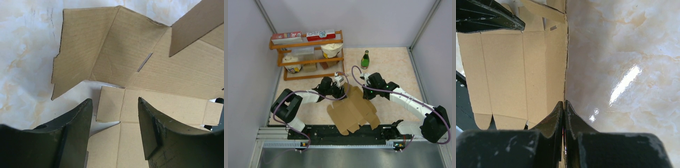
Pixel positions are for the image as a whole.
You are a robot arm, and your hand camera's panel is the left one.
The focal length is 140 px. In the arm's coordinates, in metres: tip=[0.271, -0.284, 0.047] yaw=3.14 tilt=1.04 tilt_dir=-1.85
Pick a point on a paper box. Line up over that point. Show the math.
Paper box: pixel (168, 77)
Where the gripper would land: (105, 101)
Gap right in the image ≈ 0.081 m
Gap up in the image ≈ 0.031 m
Image right, in the arm's axes = (cos(yaw), sin(yaw)) = (cos(3.14), sin(3.14)) = (-1.000, 0.002)
Image up, in the arm's axes = (-sin(yaw), cos(yaw)) = (-0.002, -1.000)
Move = gap right × image right + gap up × image up = 0.081 × (-1.000, 0.002) + 0.031 × (-0.002, -1.000) = (-0.081, -0.031) m
New position = tip + move = (0.271, -0.284) + (-0.081, -0.031) = (0.190, -0.315) m
Distance to move = √((-0.081)² + (-0.031)²) = 0.087 m
Lined up to begin with (within 0.02 m)? 0.087 ≥ 0.02, so no
